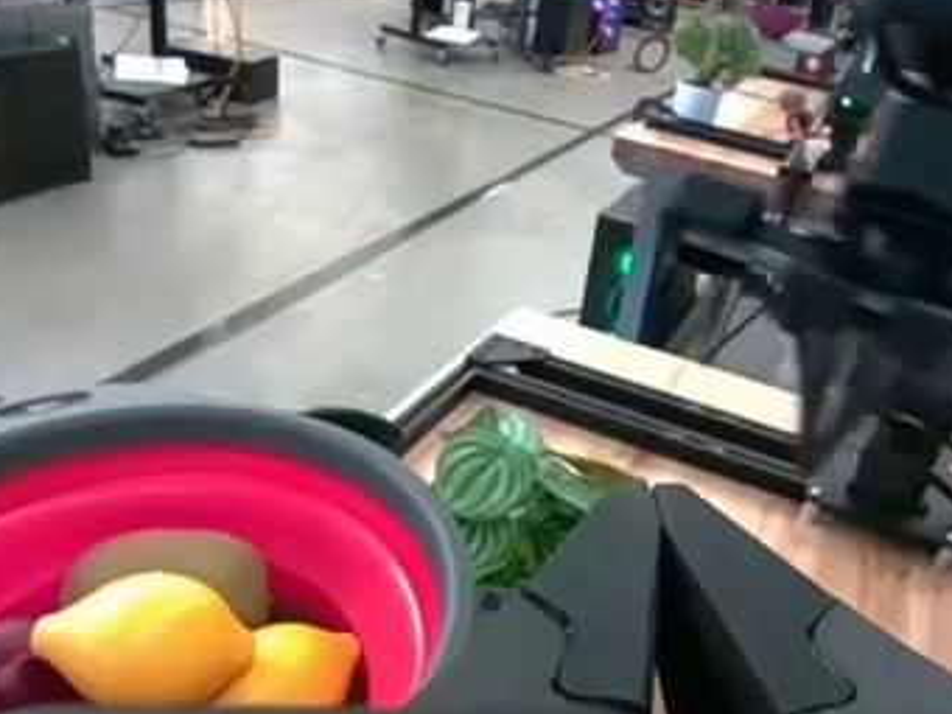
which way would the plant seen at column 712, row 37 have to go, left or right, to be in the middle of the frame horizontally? left
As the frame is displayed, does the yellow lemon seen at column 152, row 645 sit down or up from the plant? down
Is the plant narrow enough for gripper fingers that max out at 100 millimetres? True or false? false
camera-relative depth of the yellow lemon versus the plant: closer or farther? closer
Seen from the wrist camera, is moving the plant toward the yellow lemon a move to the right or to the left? left
